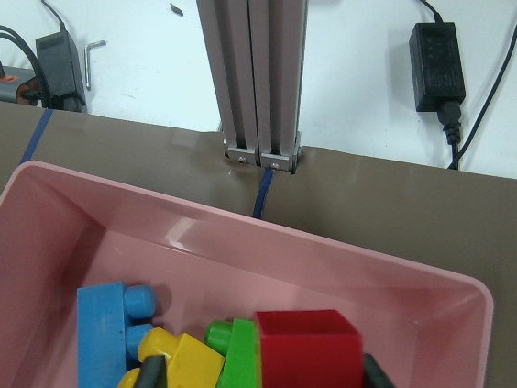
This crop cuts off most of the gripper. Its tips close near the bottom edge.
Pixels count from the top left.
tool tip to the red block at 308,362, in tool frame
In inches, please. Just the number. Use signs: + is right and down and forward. [+0.6, -0.5, -0.7]
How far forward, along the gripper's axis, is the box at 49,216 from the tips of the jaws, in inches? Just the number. 7.7
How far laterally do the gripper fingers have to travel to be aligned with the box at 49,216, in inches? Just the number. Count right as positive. -6.2
